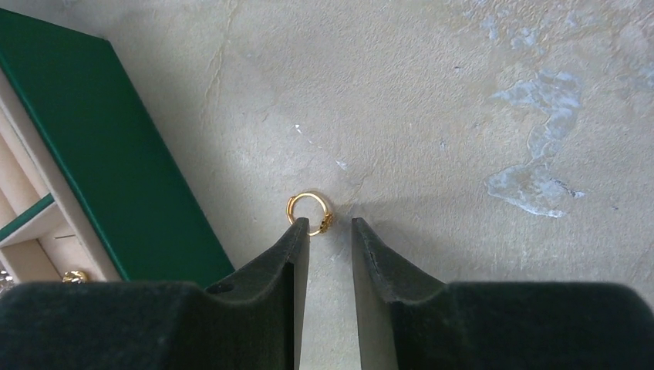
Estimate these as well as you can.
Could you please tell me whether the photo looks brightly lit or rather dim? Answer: Rather dim
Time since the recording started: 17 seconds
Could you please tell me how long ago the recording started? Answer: 17 seconds ago
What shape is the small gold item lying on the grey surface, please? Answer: A round ring
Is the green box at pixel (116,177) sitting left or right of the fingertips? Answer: left
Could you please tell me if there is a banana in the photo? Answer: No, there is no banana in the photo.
